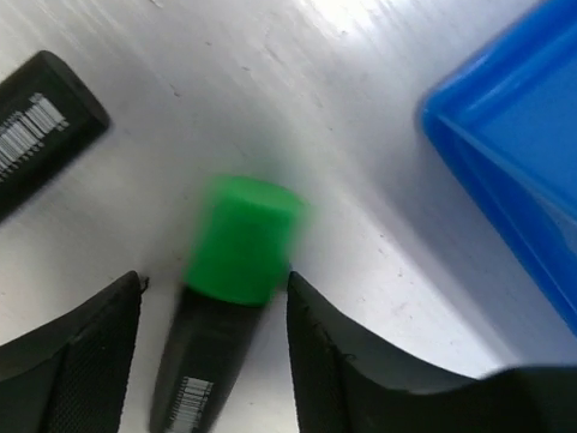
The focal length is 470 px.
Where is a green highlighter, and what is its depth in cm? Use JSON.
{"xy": [240, 259], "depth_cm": 12.8}
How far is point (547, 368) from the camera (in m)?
0.034
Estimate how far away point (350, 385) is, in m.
0.072
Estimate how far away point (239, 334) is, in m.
0.142
